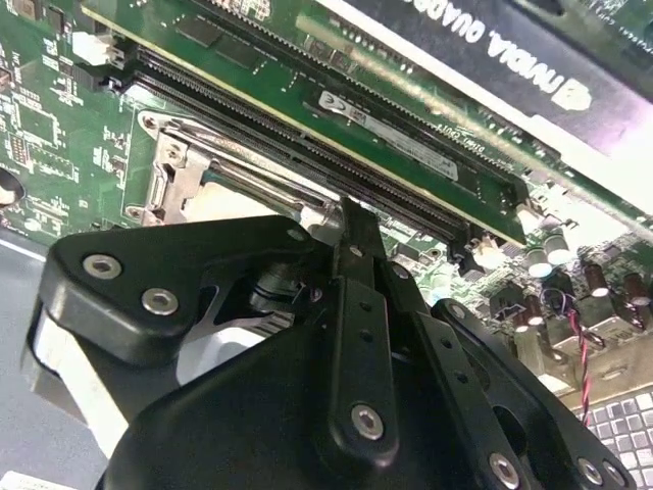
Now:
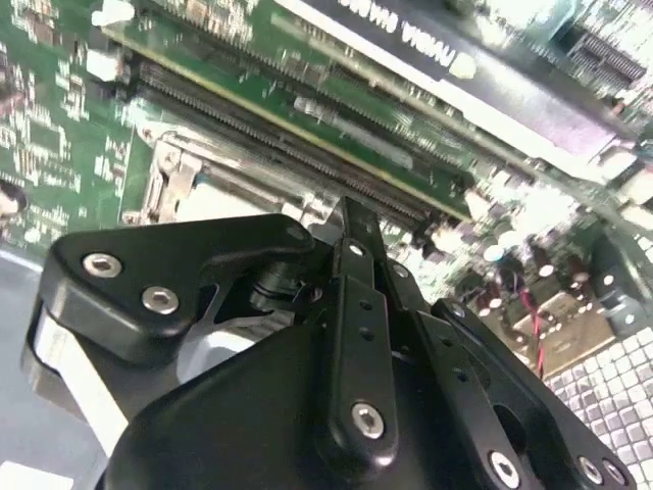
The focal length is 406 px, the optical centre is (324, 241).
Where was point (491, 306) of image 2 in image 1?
[530, 323]
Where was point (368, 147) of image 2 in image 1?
[407, 154]
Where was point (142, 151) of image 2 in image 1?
[144, 142]
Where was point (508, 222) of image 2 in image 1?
[561, 235]
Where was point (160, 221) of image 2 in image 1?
[166, 217]
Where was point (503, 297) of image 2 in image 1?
[544, 312]
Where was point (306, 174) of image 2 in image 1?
[328, 174]
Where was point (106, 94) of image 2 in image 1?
[97, 83]
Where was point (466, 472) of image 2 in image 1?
on the gripper
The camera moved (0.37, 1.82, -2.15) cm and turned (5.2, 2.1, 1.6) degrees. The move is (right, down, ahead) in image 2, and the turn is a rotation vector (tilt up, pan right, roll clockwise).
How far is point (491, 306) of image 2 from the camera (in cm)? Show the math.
In image 1: (530, 323)
Lens distortion: small
Corrected for the turn = (530, 323) rotated by (-5.2, -2.1, -1.6) degrees = (519, 355)
Parallax in y = 355 - 306 = 49 px
Pixels from centre = 355 - 241 = 114 px
Depth = (focal length * move down - pixels from centre * move ahead) / parallax = (406 * 1.82 - 114 * (-2.15)) / 49 = (738.92 - (-245.1)) / 49 = 984.02 / 49 = 20.1 cm
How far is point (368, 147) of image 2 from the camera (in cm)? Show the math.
In image 1: (407, 154)
Lens distortion: small
Corrected for the turn = (407, 154) rotated by (-5.2, -2.1, -1.6) degrees = (389, 190)
Parallax in y = 190 - 147 = 43 px
Pixels from centre = 190 - 241 = -51 px
Depth = (focal length * move down - pixels from centre * move ahead) / parallax = (406 * 1.82 - (-51) * (-2.15)) / 43 = (738.92 - 109.65) / 43 = 629.27 / 43 = 14.6 cm
